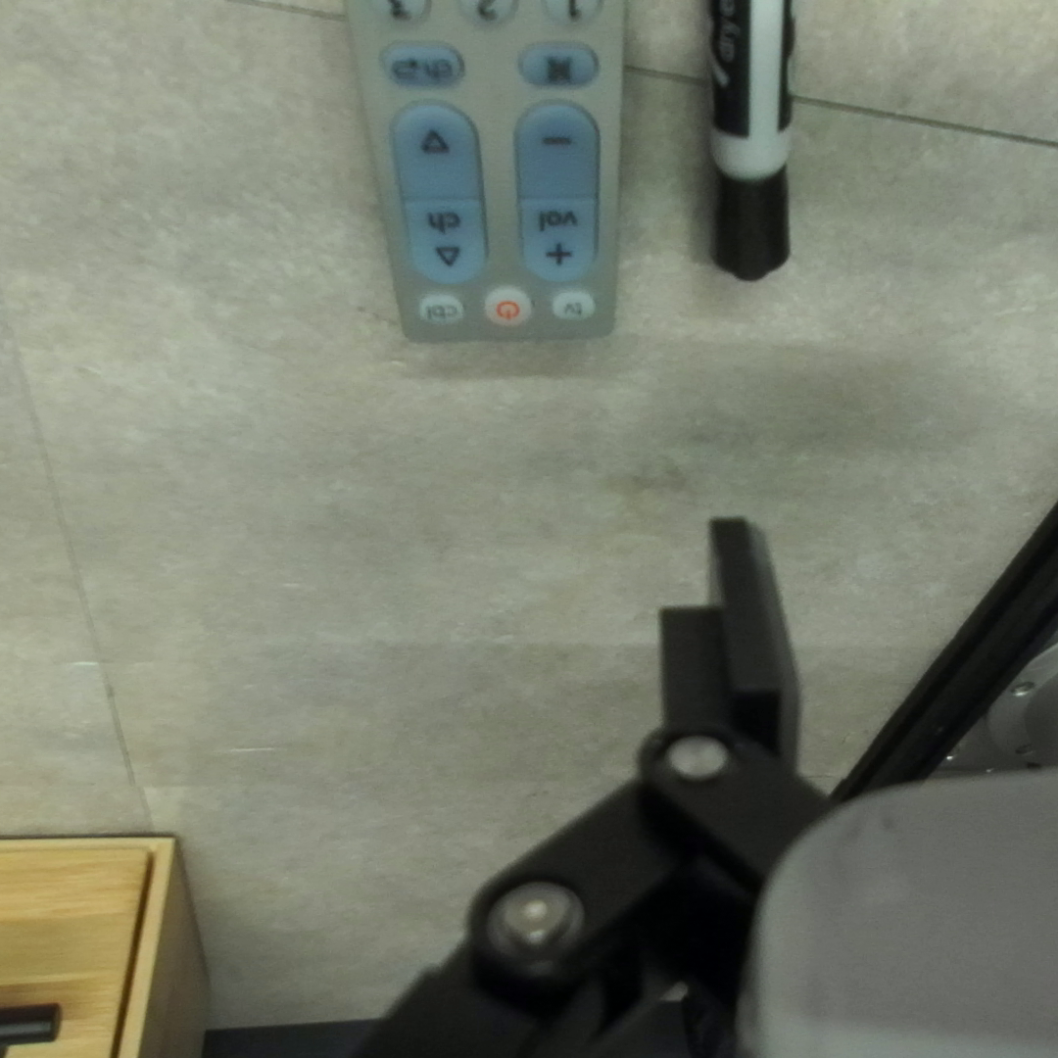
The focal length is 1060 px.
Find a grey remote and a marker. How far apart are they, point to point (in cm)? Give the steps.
Grey remote: pixel (499, 216), depth ~ 20.9 cm
Marker: pixel (753, 159), depth ~ 21.3 cm
Gap across the image ~ 5.2 cm
Depth gap = 21.3 - 20.9 = 0.4 cm
Distance = sqrt(gap across the image**2 + depth gap**2) = sqrt(5.2**2 + 0.4**2) = 5.2 cm
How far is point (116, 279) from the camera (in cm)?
23.4
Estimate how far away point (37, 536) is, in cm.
29.4
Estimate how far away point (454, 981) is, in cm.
9.3
